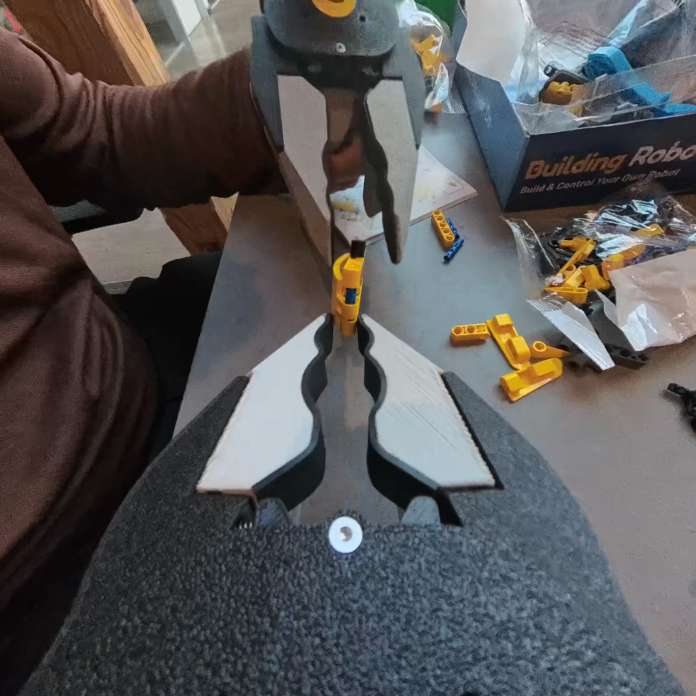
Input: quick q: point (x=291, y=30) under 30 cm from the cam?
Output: Yes.
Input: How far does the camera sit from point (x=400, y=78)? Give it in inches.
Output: The depth is 6.6 in.
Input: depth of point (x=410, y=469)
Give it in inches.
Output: Its depth is about 2.6 in.
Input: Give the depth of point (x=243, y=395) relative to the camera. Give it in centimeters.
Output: I'd estimate 8.7 cm.
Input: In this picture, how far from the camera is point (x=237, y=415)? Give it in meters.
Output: Somewhere near 0.080 m.
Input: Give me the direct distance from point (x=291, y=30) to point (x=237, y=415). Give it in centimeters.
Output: Roughly 19.7 cm.
